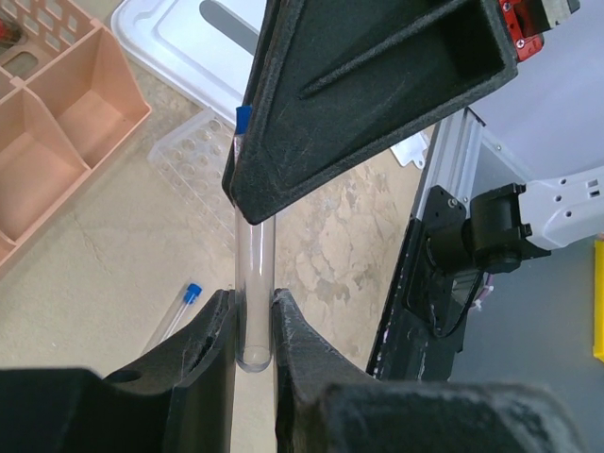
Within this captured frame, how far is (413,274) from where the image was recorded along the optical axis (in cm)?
52.7

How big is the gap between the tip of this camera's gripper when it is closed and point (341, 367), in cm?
7.1

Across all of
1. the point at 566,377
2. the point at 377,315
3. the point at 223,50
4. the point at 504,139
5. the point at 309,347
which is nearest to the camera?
the point at 309,347

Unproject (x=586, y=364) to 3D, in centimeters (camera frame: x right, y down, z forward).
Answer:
(48.0, 23.4, 70.8)

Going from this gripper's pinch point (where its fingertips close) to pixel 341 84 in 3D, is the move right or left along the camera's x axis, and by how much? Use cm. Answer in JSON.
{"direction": "right", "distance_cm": 2.7}

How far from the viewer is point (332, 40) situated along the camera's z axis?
0.106 meters

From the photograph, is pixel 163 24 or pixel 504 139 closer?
pixel 163 24

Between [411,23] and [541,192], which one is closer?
[411,23]

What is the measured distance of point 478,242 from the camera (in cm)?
46.6

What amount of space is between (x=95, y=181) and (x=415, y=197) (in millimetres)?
419

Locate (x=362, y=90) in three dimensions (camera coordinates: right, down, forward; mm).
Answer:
(16, -37, 110)

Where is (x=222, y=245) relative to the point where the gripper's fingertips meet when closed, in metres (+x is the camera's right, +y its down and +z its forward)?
(-0.064, -0.007, 0.258)

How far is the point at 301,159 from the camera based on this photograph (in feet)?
0.364

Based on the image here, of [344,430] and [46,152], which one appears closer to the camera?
[344,430]

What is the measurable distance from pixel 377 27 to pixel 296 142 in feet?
0.119

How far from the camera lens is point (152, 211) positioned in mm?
375

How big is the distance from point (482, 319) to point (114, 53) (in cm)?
55.9

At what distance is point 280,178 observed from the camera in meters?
0.111

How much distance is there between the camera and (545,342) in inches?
25.95

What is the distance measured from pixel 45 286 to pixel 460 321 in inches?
18.81

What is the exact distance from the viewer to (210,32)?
0.448 metres

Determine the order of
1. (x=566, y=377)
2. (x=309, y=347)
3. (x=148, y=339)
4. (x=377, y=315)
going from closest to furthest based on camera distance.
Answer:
(x=309, y=347) < (x=148, y=339) < (x=377, y=315) < (x=566, y=377)

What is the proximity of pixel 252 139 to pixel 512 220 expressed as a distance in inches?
16.13

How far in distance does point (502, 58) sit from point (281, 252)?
0.353 m

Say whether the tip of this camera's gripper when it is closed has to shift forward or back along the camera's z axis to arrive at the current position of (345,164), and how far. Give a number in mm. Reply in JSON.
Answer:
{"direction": "back", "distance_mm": 34}

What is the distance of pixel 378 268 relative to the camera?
514 millimetres

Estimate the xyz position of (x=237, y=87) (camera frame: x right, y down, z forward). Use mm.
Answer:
(-72, -154, 447)
